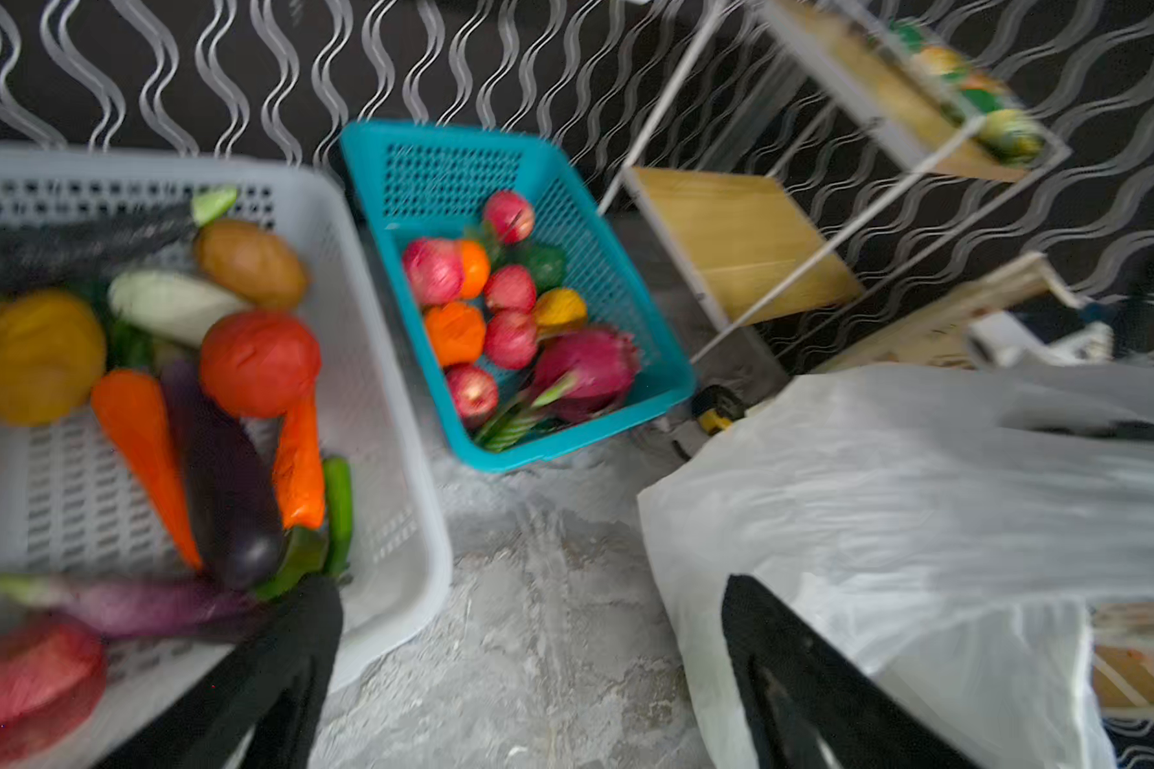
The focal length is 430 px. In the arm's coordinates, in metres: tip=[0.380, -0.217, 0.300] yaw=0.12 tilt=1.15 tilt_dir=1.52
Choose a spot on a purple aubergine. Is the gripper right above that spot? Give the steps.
Purple aubergine: at (233, 508)
Spot straight below the gripper: (382, 681)
Error right in the image ≈ -0.111 m
Error up in the image ≈ 0.076 m
Image right, in the arm's axes = (cos(yaw), sin(yaw)) = (cos(0.12), sin(0.12)) = (0.993, 0.120)
Image up, in the arm's axes = (-sin(yaw), cos(yaw)) = (-0.120, 0.993)
Move = error right × image right + error up × image up = -0.111 × (0.993, 0.120) + 0.076 × (-0.120, 0.993) = (-0.119, 0.062) m
Goal = tip + move = (0.380, -0.217) + (-0.119, 0.062) = (0.261, -0.155) m
Length of the move = √((-0.119)² + 0.062²) = 0.134 m
Lined up (within 0.02 m)? 0.134 ≥ 0.02, so no
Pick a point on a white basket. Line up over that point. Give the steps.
White basket: at (35, 500)
Spot straight below the gripper: (382, 681)
Error right in the image ≈ -0.233 m
Error up in the image ≈ 0.086 m
Image right, in the arm's axes = (cos(yaw), sin(yaw)) = (cos(0.12), sin(0.12)) = (0.993, 0.120)
Image up, in the arm's axes = (-sin(yaw), cos(yaw)) = (-0.120, 0.993)
Move = error right × image right + error up × image up = -0.233 × (0.993, 0.120) + 0.086 × (-0.120, 0.993) = (-0.242, 0.057) m
Goal = tip + move = (0.380, -0.217) + (-0.242, 0.057) = (0.138, -0.160) m
Length of the move = √((-0.242)² + 0.057²) = 0.249 m
Lined up to begin with (within 0.02 m)? 0.249 ≥ 0.02, so no
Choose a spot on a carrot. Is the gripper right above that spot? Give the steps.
Carrot: at (125, 398)
Spot straight below the gripper: (382, 681)
Error right in the image ≈ -0.203 m
Error up in the image ≈ 0.143 m
Image right, in the arm's axes = (cos(yaw), sin(yaw)) = (cos(0.12), sin(0.12)) = (0.993, 0.120)
Image up, in the arm's axes = (-sin(yaw), cos(yaw)) = (-0.120, 0.993)
Move = error right × image right + error up × image up = -0.203 × (0.993, 0.120) + 0.143 × (-0.120, 0.993) = (-0.219, 0.118) m
Goal = tip + move = (0.380, -0.217) + (-0.219, 0.118) = (0.161, -0.099) m
Length of the move = √((-0.219)² + 0.118²) = 0.249 m
Lined up (within 0.02 m)? 0.249 ≥ 0.02, so no
